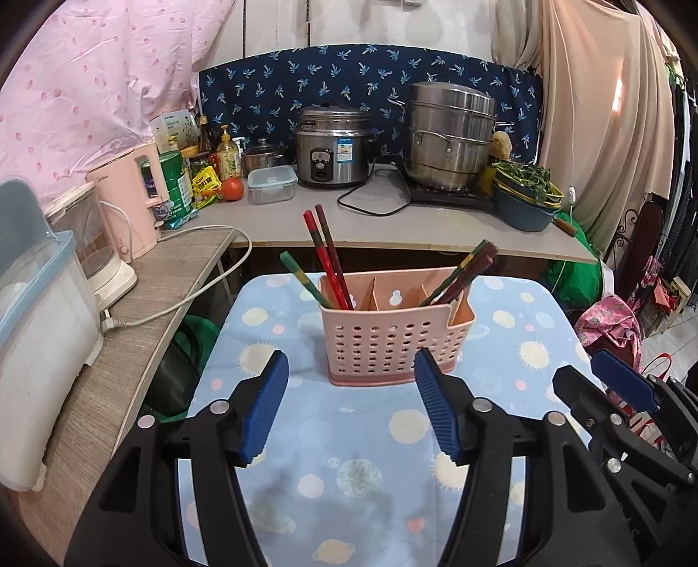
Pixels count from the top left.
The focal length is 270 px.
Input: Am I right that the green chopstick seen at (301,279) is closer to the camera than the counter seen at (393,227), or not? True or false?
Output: true
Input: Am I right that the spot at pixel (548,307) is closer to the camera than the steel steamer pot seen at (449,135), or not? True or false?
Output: true
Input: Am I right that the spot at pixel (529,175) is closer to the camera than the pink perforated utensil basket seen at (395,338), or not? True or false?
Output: false
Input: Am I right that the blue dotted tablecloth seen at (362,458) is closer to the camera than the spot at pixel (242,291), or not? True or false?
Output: true
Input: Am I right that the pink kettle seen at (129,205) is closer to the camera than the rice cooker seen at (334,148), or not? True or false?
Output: true
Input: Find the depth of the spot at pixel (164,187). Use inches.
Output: It's 18.7 inches away.
